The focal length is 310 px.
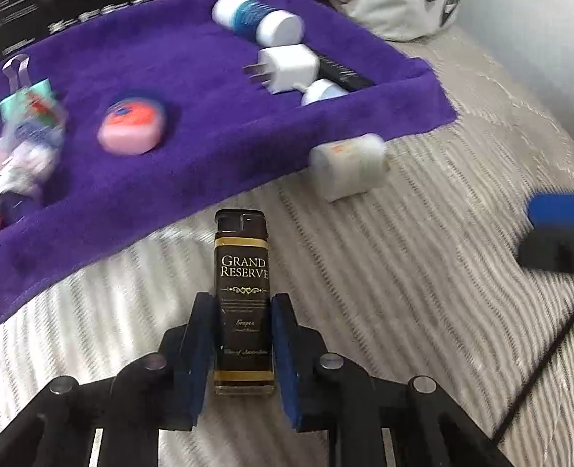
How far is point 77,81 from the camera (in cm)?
18.2

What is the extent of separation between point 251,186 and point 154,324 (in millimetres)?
81

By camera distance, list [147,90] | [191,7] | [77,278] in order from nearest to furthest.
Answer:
[77,278], [147,90], [191,7]

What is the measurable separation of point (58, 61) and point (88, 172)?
0.465 ft

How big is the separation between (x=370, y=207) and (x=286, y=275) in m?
0.061

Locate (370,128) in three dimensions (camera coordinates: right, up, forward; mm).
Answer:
(51, 60, 170)

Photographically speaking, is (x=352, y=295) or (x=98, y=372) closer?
(x=98, y=372)

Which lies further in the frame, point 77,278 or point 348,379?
point 77,278

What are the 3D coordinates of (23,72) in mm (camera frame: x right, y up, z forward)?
(-184, 117, 138)

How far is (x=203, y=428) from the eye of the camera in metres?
0.100

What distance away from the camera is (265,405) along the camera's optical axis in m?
0.109

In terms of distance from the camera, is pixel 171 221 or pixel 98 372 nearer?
pixel 98 372

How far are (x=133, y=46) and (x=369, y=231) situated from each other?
241 millimetres

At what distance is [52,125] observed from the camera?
0.134m

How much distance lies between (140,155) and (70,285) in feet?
0.263

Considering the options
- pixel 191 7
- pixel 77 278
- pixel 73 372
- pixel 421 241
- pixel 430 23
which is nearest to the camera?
pixel 73 372

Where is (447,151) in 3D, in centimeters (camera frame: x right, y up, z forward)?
(11.9, 5.8, 19.9)

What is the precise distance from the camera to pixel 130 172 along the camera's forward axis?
110mm

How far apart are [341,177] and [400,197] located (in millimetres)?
50

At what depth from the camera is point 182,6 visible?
0.216 meters

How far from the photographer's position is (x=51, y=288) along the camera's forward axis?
11.5 centimetres

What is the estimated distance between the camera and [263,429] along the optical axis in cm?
10.4

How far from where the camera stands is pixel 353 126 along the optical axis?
16.0cm
